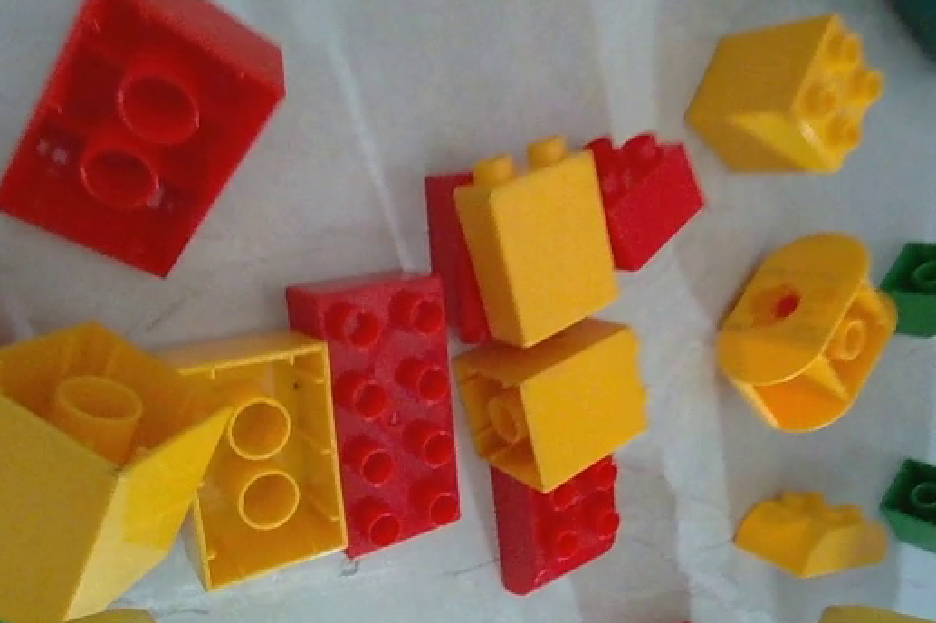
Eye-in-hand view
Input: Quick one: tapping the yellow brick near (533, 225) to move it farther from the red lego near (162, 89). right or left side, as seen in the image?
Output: left
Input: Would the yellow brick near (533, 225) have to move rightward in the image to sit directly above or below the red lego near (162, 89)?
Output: no
